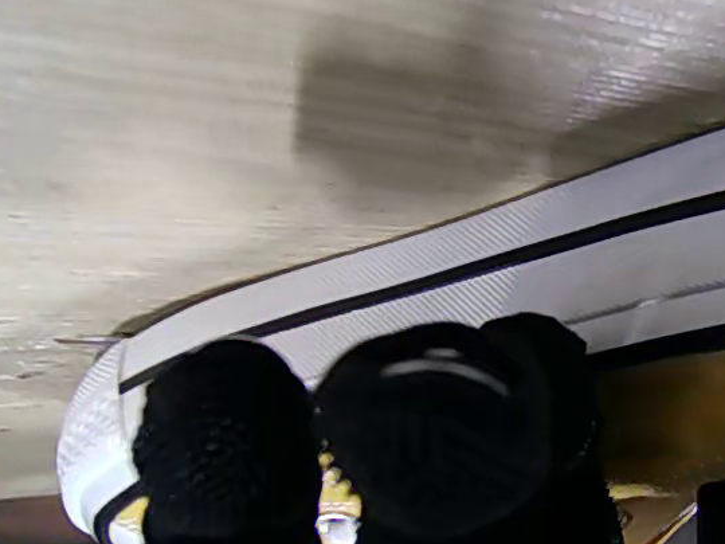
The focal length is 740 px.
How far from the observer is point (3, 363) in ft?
0.659

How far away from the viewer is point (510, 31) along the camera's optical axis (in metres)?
0.084

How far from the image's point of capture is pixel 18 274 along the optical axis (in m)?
0.147

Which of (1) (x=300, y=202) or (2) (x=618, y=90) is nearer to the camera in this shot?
(2) (x=618, y=90)

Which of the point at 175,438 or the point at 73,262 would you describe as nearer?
the point at 175,438

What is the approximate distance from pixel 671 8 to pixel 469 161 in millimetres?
40

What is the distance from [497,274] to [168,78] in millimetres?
55

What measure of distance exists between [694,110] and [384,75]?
44 millimetres

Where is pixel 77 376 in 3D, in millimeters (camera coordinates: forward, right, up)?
(218, -73, -29)

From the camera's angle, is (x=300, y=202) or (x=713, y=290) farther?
(x=300, y=202)

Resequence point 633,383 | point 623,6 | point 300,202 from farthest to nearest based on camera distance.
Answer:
point 300,202
point 633,383
point 623,6

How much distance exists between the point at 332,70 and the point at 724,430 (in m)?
0.071

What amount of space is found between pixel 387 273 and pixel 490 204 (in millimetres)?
28

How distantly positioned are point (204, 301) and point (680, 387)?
0.103 m

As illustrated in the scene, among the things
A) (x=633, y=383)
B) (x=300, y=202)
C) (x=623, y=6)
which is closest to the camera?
(x=623, y=6)

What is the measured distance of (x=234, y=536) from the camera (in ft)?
0.298

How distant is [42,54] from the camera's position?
89mm

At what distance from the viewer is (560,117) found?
0.101 meters

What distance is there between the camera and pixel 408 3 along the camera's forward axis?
8.0 centimetres

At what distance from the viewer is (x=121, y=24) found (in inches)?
3.34

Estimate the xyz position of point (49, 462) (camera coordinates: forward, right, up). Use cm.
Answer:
(35.8, -13.3, -8.5)

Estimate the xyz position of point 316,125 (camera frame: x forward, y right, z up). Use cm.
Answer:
(10.3, -0.5, 1.9)

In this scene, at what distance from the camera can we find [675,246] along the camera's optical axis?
0.102m
